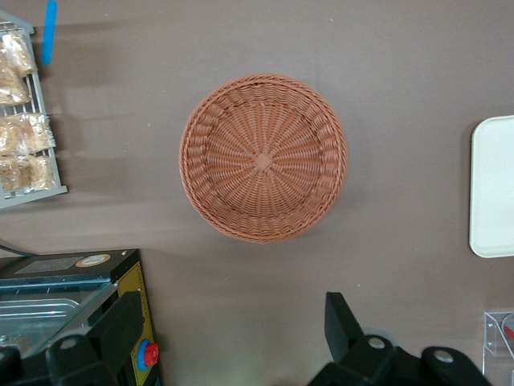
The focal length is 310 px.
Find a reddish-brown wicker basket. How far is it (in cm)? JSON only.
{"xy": [265, 152], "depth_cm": 57.8}
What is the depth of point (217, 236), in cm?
63.3
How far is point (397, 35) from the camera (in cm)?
54.0
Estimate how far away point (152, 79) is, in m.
0.580
